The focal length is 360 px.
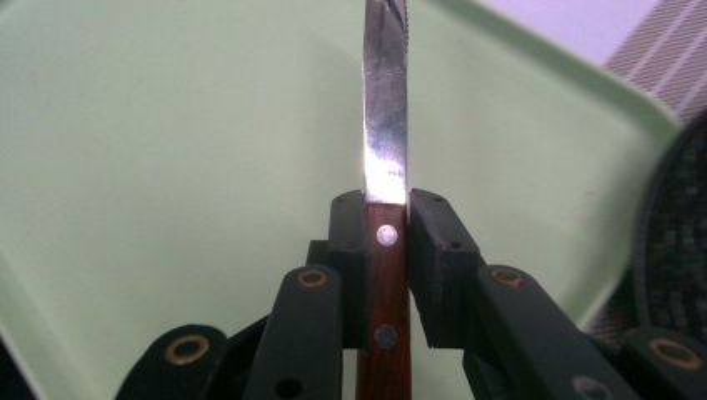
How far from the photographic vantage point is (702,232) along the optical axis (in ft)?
0.428

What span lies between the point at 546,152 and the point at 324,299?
0.143 metres

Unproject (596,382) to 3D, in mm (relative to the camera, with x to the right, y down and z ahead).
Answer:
(31, 24, 46)

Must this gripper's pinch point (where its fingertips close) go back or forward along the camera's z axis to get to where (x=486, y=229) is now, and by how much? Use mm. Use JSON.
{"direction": "forward", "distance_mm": 45}

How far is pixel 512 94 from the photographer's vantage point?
0.176 metres

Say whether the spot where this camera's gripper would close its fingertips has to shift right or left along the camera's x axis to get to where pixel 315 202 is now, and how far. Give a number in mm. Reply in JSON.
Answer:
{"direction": "left", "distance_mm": 26}

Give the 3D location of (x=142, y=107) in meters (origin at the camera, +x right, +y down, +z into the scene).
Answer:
(-0.116, -0.051, 0.199)

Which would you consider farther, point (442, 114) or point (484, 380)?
point (442, 114)

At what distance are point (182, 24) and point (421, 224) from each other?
0.207m

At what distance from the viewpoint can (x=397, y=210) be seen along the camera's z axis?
0.094 meters

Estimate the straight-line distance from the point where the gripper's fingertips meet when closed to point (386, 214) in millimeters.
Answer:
19

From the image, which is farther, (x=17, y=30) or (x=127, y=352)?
(x=17, y=30)

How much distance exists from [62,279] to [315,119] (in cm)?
14.4

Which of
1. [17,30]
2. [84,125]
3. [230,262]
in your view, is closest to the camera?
[230,262]

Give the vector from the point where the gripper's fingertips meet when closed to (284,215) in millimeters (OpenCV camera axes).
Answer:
(-41, 1, 57)

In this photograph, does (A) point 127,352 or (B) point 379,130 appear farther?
(A) point 127,352

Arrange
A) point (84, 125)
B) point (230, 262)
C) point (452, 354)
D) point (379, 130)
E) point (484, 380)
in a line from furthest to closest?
1. point (84, 125)
2. point (230, 262)
3. point (452, 354)
4. point (379, 130)
5. point (484, 380)

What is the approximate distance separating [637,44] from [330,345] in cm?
21.4

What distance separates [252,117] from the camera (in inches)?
7.41

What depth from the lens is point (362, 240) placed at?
0.257 feet

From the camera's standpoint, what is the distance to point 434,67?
185mm

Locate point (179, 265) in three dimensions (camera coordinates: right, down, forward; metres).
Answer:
(-0.080, 0.031, 0.167)

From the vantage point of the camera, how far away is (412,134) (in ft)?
0.574

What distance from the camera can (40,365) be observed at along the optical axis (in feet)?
0.503

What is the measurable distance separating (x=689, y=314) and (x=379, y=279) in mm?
114

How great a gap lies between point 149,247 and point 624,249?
20.8 cm

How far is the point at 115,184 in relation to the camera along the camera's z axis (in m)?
0.186
